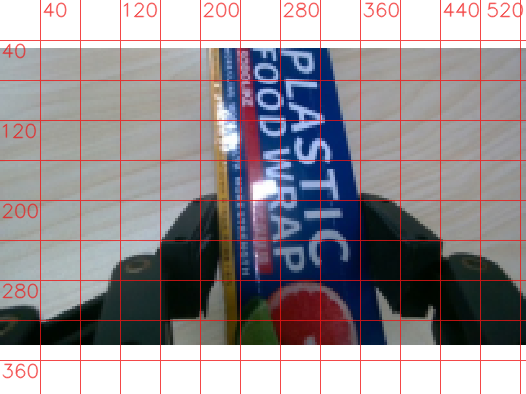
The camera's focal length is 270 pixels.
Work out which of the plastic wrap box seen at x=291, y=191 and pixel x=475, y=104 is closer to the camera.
The plastic wrap box seen at x=291, y=191.
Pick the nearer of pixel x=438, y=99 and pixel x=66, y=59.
Pixel x=66, y=59.
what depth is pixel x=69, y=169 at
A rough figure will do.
14 cm.
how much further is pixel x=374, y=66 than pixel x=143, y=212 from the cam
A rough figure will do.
4 cm.
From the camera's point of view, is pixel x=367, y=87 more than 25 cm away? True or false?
False.
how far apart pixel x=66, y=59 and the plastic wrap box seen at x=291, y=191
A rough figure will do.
16 cm.
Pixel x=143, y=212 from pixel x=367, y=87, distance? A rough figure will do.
15 cm.
